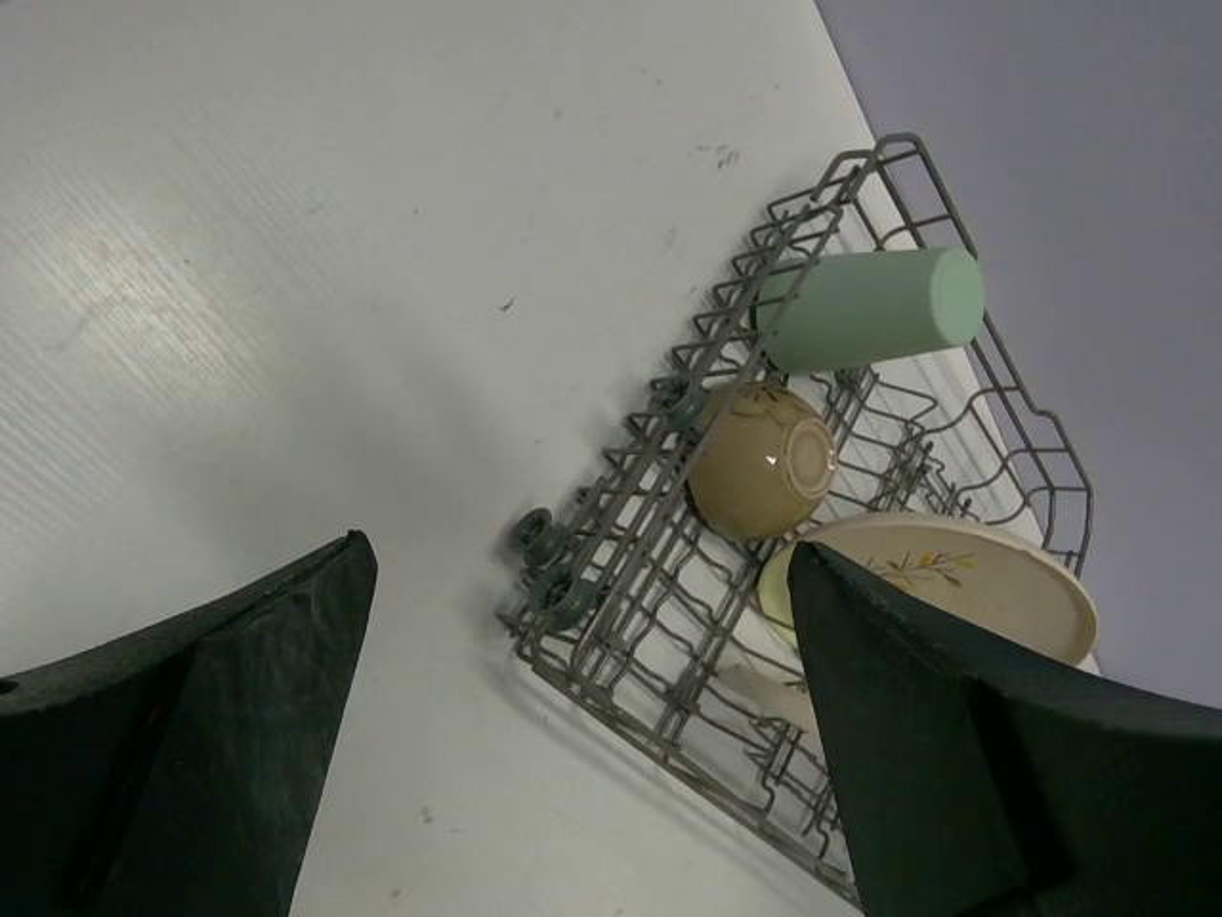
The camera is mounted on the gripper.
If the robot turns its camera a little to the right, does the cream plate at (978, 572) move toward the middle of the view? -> Yes
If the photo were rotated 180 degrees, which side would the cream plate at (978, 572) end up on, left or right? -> Left
